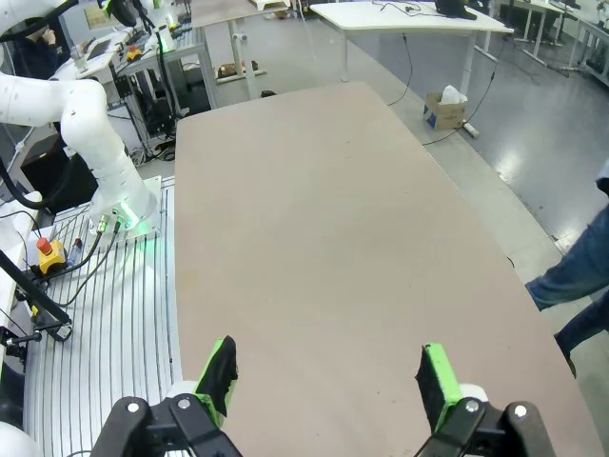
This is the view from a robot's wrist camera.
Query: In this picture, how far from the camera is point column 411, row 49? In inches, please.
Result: 133.5 inches
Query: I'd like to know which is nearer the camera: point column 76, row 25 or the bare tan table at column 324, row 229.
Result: the bare tan table at column 324, row 229
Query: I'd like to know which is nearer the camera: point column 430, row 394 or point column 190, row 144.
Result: point column 430, row 394
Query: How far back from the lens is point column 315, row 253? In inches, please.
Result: 23.8 inches
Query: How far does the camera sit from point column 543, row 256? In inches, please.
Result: 60.8 inches
